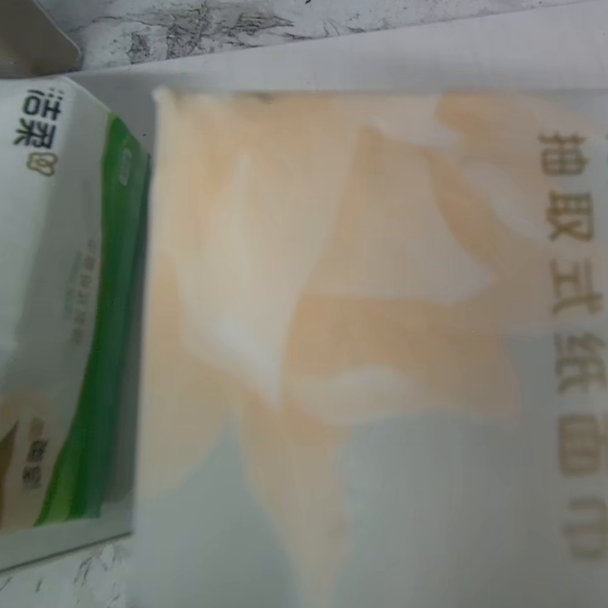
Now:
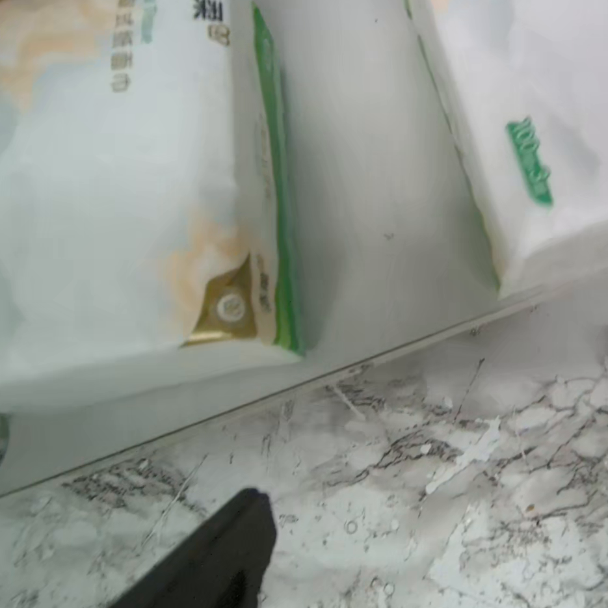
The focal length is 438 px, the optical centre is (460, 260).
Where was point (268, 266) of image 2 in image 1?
[51, 427]
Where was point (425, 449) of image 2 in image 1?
hidden
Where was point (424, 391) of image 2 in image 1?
hidden
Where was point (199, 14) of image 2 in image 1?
[22, 139]
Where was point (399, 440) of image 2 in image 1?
hidden
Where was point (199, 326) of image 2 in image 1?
out of view
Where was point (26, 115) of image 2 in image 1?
out of view
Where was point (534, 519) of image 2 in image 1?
out of view
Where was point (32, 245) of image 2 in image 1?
out of view
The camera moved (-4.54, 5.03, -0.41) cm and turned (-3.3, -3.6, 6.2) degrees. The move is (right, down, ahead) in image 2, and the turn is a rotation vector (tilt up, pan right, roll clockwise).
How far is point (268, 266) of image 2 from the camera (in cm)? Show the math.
In image 1: (51, 427)
Lens distortion: small, but non-square pixels can throw off triangulation
Depth by eye ~ 14.7 cm
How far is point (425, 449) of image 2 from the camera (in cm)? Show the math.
In image 1: hidden, so can't triangulate
Depth by eye ~ 21.4 cm
